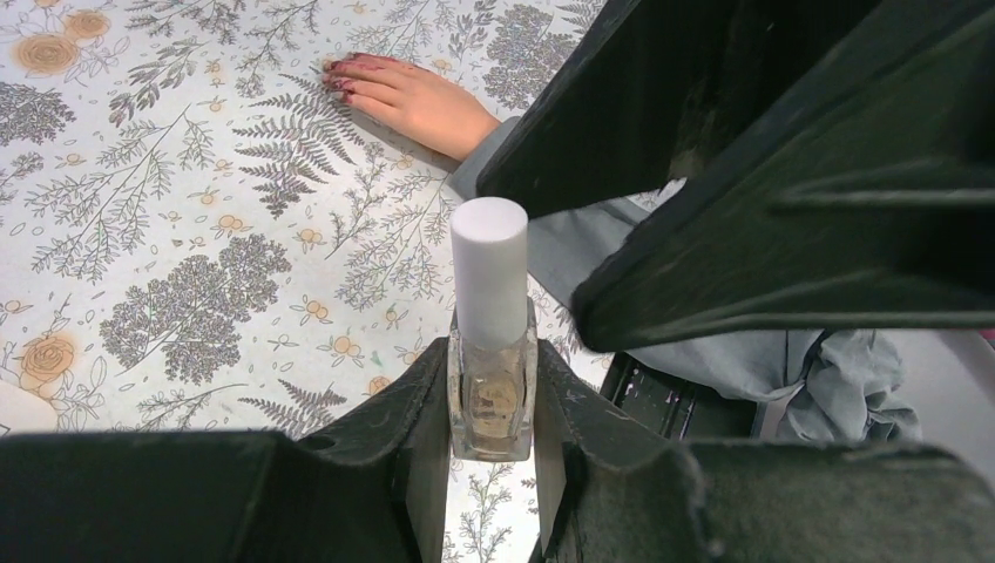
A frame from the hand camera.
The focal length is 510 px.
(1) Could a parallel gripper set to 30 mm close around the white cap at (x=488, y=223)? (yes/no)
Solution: yes
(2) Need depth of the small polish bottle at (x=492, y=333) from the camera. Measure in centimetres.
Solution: The small polish bottle at (x=492, y=333) sits about 11 cm away.
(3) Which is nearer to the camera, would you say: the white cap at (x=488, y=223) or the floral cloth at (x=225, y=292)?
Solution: The white cap is nearer the lens.
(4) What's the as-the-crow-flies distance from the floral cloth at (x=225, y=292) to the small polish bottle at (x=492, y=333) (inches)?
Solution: About 13 in apart.
